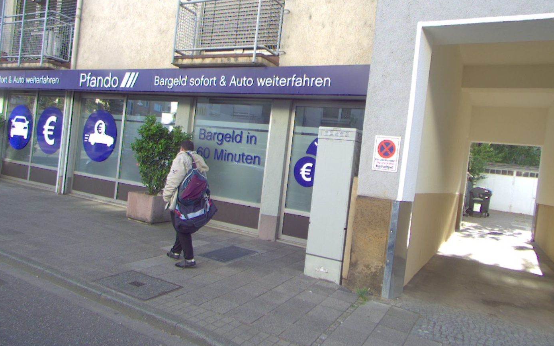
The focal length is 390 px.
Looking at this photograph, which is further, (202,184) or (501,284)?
(501,284)

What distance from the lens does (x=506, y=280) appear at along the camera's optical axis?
20.6 ft

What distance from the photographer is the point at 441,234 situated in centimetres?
863

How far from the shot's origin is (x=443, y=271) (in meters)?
6.45

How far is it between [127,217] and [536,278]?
7521mm

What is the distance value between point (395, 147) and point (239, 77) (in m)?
3.30

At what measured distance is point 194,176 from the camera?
487cm

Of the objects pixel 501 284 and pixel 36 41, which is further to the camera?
pixel 36 41

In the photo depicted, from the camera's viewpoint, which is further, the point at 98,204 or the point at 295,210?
the point at 98,204

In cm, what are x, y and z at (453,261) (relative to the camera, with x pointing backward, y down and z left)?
(-732, 161, -332)

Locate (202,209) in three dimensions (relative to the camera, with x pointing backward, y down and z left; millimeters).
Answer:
(-4798, 428, 910)

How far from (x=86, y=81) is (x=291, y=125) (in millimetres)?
4972

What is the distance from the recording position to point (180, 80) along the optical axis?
746 cm

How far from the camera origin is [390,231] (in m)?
4.50

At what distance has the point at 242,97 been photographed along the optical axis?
721 centimetres

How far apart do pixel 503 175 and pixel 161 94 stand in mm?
25378

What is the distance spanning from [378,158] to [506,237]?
1066 centimetres

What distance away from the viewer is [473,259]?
7.88 metres

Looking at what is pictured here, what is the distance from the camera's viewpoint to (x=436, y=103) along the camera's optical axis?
235 inches

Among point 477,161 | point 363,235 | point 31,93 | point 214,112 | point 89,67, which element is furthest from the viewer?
point 477,161

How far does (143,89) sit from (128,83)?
48cm

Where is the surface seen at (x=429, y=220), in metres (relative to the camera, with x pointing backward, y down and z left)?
(-6.60, 0.78, -2.59)

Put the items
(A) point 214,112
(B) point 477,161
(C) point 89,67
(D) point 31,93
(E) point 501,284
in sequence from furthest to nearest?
1. (B) point 477,161
2. (D) point 31,93
3. (C) point 89,67
4. (A) point 214,112
5. (E) point 501,284
